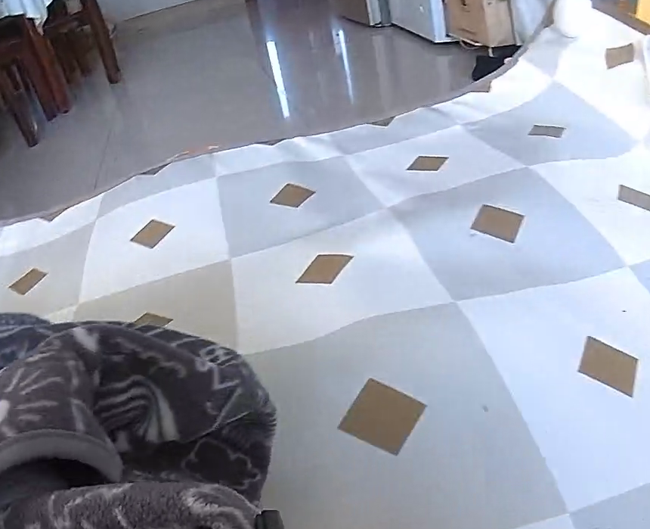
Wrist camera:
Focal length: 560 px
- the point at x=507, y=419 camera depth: 0.32 meters
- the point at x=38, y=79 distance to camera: 2.12 meters
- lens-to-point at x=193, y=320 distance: 0.48 meters
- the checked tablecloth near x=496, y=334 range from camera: 0.39 meters
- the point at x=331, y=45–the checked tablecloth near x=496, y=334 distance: 2.32 meters
